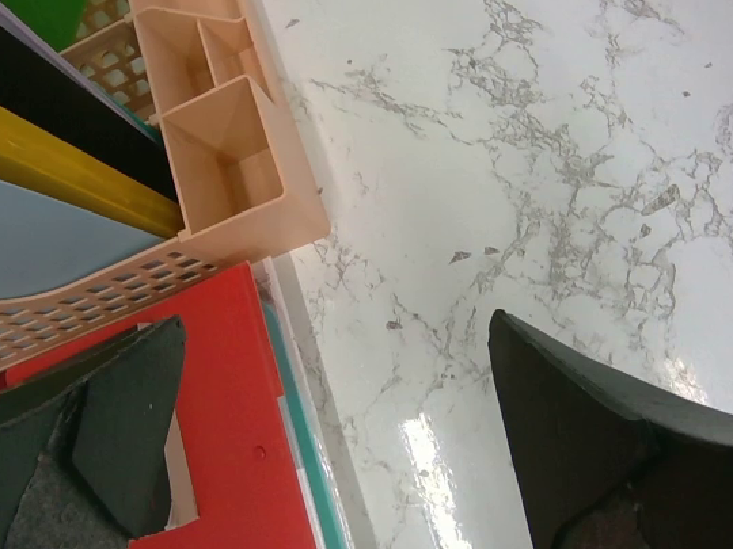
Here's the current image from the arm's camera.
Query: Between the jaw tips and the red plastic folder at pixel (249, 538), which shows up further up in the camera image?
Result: The jaw tips
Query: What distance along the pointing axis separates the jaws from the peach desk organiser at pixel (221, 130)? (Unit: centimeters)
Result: Roughly 21.7 cm
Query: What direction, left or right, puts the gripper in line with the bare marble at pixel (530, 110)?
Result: Right
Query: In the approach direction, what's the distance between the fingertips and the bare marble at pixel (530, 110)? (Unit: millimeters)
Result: Roughly 224 mm
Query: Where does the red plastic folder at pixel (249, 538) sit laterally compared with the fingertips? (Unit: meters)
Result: 0.052 m left
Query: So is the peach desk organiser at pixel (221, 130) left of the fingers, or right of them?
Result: Left
